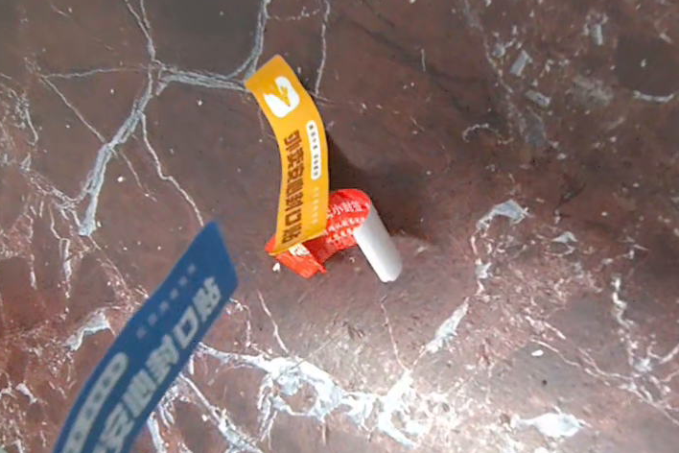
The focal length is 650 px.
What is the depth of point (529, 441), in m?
0.206
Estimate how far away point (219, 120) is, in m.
0.259
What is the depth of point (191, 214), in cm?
26.8
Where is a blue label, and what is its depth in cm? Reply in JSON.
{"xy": [150, 351], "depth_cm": 9.6}
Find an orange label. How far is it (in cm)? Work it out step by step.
Position in the image: (278, 91)
Opposite edges: (279, 56), (302, 241)
Apparent size = √((302 - 279)² + (241 - 56)²) = 186 px
Physical size ≈ 6.7 cm
Depth = focal length × physical size / apparent size = 650 × 6.7 / 186 = 23.4 cm
